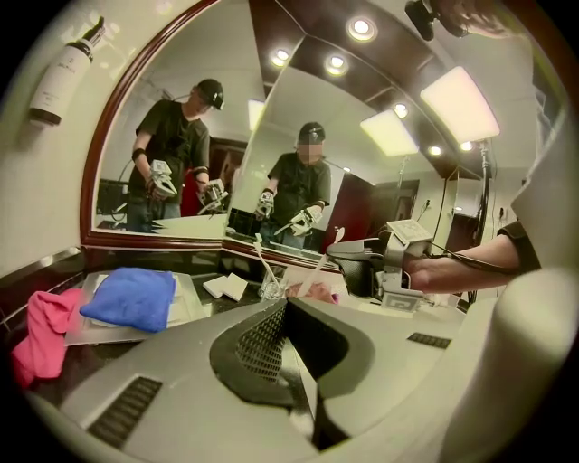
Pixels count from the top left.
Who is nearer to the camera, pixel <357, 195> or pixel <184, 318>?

pixel <184, 318>

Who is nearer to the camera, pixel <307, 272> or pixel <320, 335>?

pixel <320, 335>

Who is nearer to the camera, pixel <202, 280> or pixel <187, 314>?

pixel <187, 314>

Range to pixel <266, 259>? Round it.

~45 cm

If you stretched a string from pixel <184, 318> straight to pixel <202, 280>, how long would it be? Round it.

~19 cm

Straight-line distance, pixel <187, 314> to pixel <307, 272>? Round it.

~39 cm

